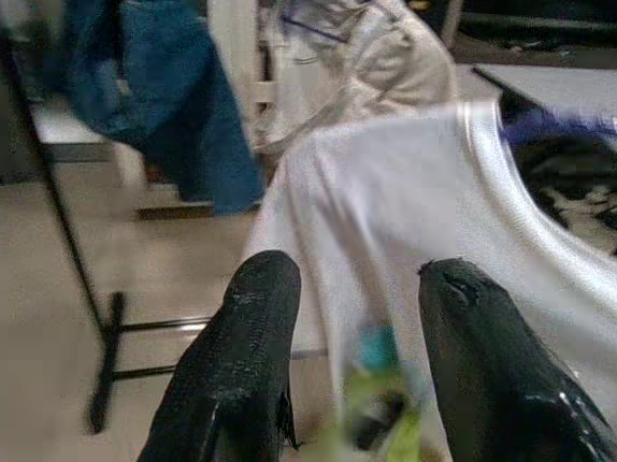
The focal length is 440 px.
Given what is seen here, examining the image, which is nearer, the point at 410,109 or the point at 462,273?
the point at 462,273

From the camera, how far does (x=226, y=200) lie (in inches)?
26.23

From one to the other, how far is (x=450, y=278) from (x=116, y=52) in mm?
697

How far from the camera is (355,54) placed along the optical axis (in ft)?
2.279

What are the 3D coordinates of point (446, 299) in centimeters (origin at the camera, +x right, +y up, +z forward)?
(2.6, -1.3, 8.0)

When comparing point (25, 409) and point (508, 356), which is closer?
point (508, 356)

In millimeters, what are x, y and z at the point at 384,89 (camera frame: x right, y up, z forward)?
(124, 231, 714)

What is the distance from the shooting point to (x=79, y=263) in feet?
2.654

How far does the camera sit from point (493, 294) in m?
0.076

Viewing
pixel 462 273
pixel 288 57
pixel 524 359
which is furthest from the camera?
pixel 288 57

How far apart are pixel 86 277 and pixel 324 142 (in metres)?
0.675

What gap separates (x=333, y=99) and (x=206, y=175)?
24.6 centimetres

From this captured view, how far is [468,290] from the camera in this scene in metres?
0.078

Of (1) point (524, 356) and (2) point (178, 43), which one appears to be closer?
(1) point (524, 356)

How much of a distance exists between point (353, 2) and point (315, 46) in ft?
0.358

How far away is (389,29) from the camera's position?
66.9 cm

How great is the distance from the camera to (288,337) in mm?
75

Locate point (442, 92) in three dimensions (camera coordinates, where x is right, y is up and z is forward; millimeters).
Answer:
(212, 219, 689)

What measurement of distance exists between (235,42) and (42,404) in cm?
94.7

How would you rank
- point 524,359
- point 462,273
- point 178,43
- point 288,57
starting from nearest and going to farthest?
point 524,359
point 462,273
point 178,43
point 288,57

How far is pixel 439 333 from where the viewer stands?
8.2 cm

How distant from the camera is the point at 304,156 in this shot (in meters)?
0.342

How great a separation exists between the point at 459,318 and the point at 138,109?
0.591 meters
